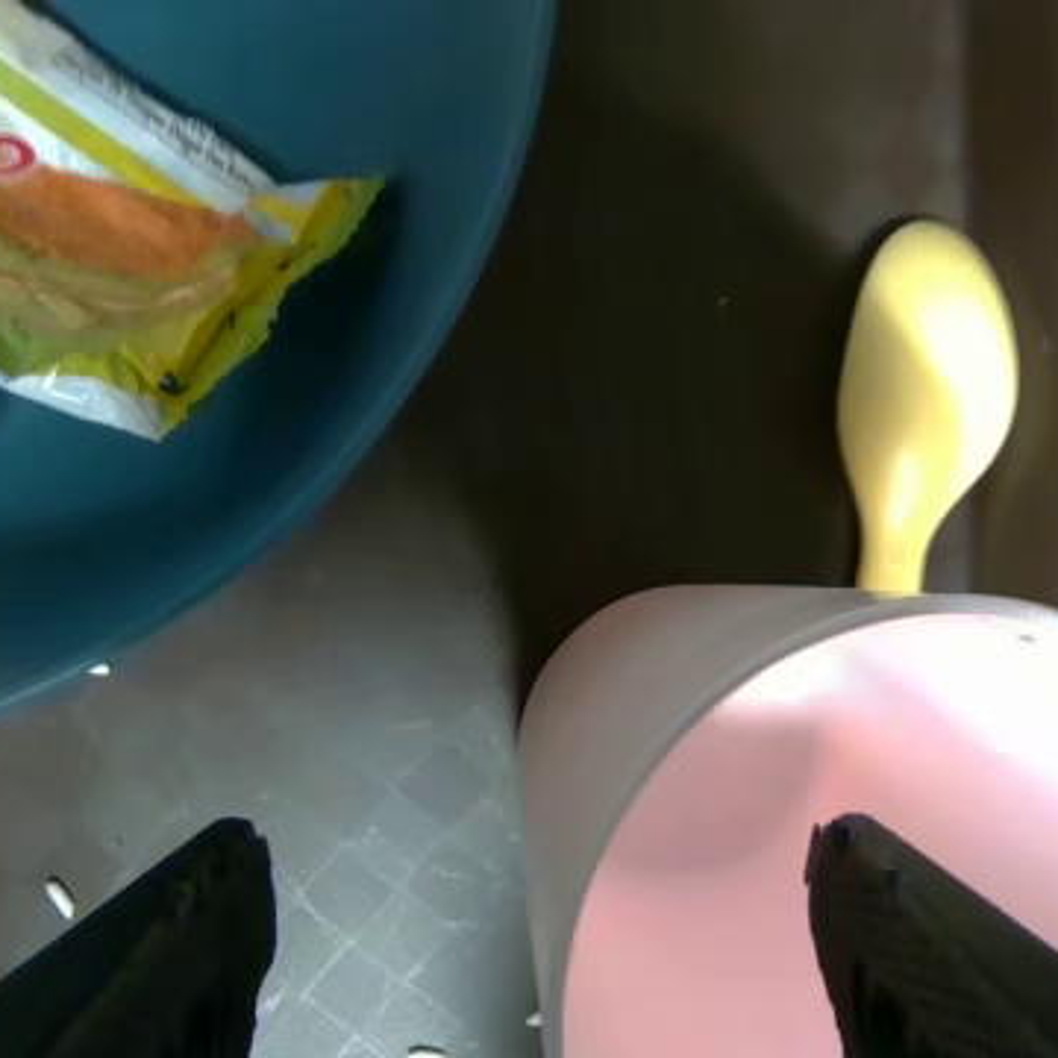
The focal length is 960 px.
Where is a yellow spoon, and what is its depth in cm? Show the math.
Position in the image: (927, 377)
Opposite edges: (927, 221), (927, 551)
Apparent size = 551 - 221 = 330 px
True size ≈ 5.9 cm
Depth = focal length * true size / apparent size = 960 * 5.9 / 330 = 17.2 cm
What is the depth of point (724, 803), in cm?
16.8
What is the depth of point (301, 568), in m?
0.160
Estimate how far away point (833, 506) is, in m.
0.175
